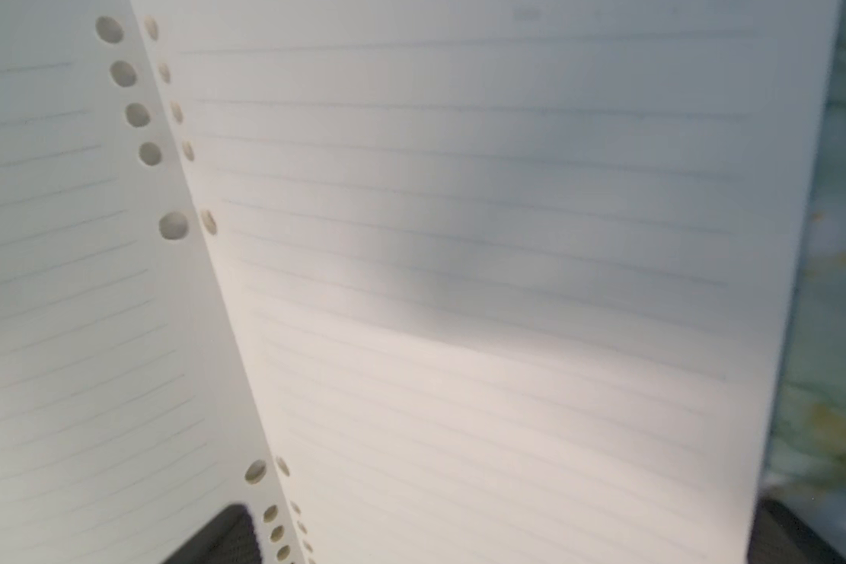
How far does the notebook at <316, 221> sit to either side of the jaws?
Left 4.0 centimetres.
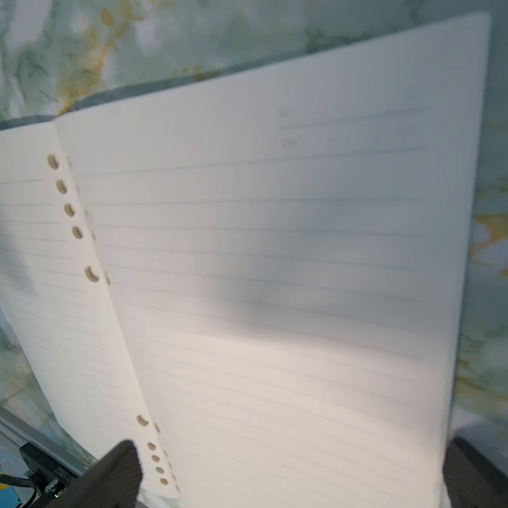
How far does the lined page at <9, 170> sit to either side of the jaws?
Left 13.3 centimetres.
